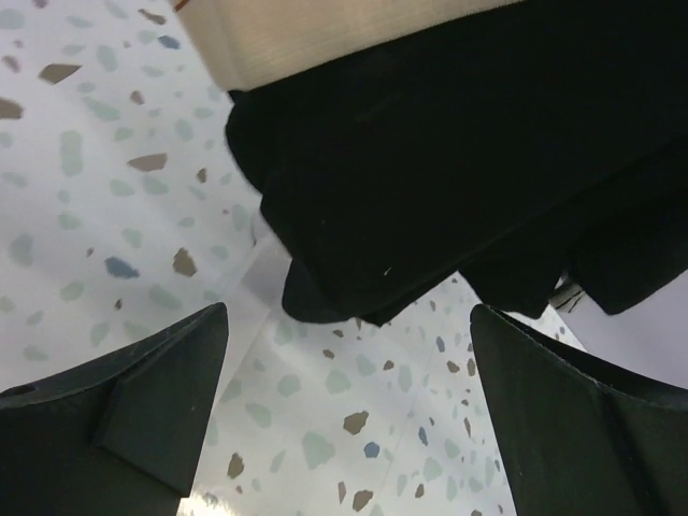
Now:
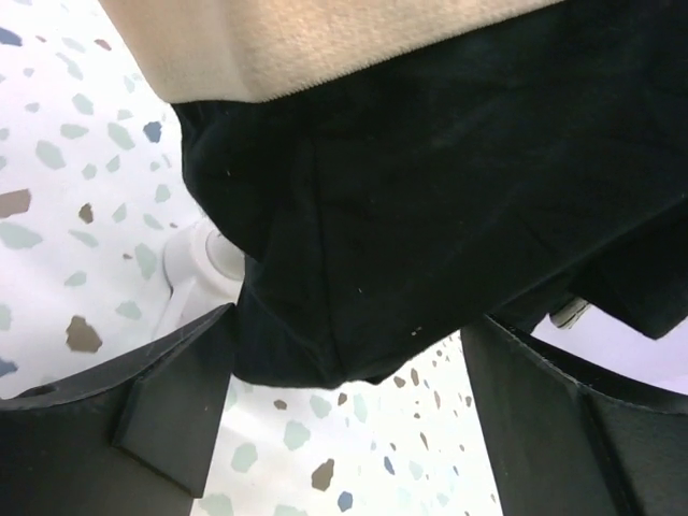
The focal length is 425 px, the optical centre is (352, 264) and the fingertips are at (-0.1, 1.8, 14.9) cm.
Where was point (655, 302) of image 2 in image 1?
[611, 282]
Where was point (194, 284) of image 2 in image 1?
[270, 240]
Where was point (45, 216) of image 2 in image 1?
[174, 174]
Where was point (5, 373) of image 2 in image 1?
[130, 277]
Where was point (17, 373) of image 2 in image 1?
[138, 279]
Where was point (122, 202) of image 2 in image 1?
[229, 170]
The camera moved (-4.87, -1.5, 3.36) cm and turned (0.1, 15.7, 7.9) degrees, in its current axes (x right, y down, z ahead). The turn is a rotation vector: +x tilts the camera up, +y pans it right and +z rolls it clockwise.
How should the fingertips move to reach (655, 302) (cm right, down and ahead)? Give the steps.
Match in image 1: (611, 282)
Lens distortion: small
Corrected for the turn = (611, 282) rotated by (-0.1, -15.7, -7.9) degrees = (471, 256)
Parallax in x = 471 − 655 = -184 px
Pixels from centre = 471 − 352 = 119 px
Depth = (focal length × move right − pixels from centre × move ahead) ÷ parallax = (425 × (-4.87) − 119 × 3.36) ÷ (-184) = (-2069.75 − 399.84) ÷ (-184) = -2469.59 ÷ (-184) = 13.4 cm
Right of the camera = (x − centre x) × depth ÷ focal length = (655 − 352) × 13.4 ÷ 425 = 9.6 cm
Down from the camera = (y − centre y) × depth ÷ focal length = (302 − 264) × 13.4 ÷ 425 = 1.2 cm
From the fingertips = (right, down, depth) − fingertips = (9.6, 1.2, 13.4) − (-0.1, 1.8, 14.9) = (9.7, -0.6, -1.5) cm
If I closed now, would that point be between the fingertips? no
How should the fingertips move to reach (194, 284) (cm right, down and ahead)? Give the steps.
Match in image 1: (270, 240)
Lens distortion: small
Corrected for the turn = (270, 240) rotated by (-0.1, -15.7, -7.9) degrees = (137, 260)
Parallax in x = 137 − 194 = -57 px
Pixels from centre = 137 − 352 = -215 px
Depth = (focal length × move right − pixels from centre × move ahead) ÷ parallax = (425 × (-4.87) − (-215) × 3.36) ÷ (-57) = (-2069.75 − (-722.4)) ÷ (-57) = -1347.35 ÷ (-57) = 23.6 cm
Right of the camera = (x − centre x) × depth ÷ focal length = (194 − 352) × 23.6 ÷ 425 = -8.8 cm
Down from the camera = (y − centre y) × depth ÷ focal length = (284 − 264) × 23.6 ÷ 425 = 1.1 cm
From the fingertips = (right, down, depth) − fingertips = (-8.8, 1.1, 23.6) − (-0.1, 1.8, 14.9) = (-8.7, -0.7, 8.7) cm
If I closed now, would that point be between the fingertips? no
